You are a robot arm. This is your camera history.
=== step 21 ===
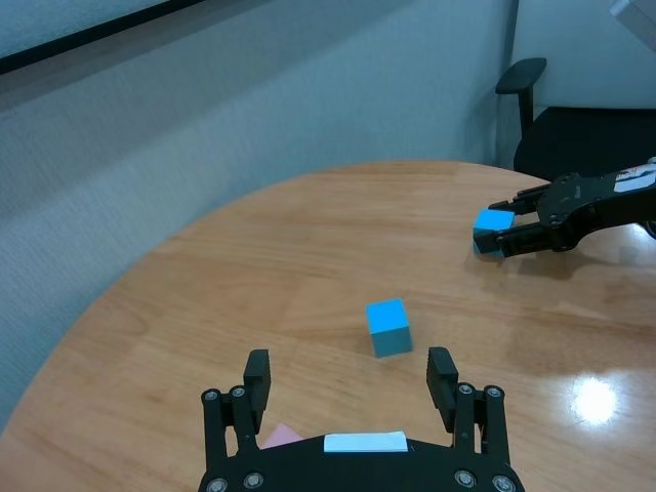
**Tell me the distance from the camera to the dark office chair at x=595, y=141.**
1044 mm

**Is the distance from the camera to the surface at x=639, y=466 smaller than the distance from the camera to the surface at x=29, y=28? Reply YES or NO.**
YES

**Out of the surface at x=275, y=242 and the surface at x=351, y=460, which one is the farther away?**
the surface at x=275, y=242

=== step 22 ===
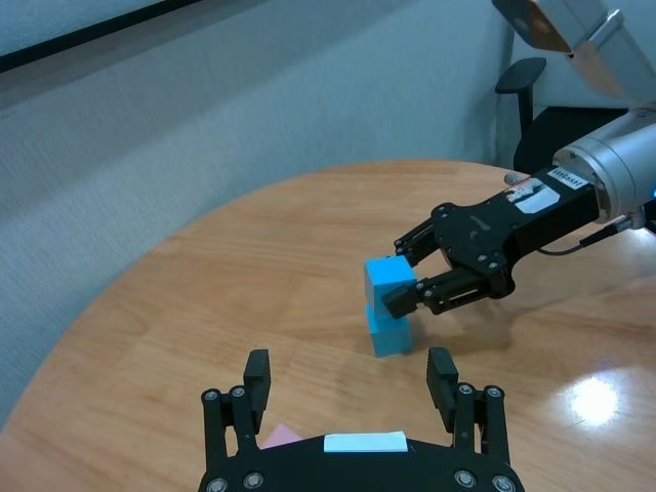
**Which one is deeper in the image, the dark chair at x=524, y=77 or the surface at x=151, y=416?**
the dark chair at x=524, y=77

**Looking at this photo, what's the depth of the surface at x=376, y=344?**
308 mm

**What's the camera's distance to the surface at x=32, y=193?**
411 mm

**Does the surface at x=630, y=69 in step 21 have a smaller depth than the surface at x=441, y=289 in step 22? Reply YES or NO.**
NO

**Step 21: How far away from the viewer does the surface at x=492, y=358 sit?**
294 mm

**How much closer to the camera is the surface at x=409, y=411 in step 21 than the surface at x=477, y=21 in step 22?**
766 mm

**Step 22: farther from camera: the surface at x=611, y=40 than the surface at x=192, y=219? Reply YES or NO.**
NO

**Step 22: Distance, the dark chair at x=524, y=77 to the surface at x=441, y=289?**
1053 mm

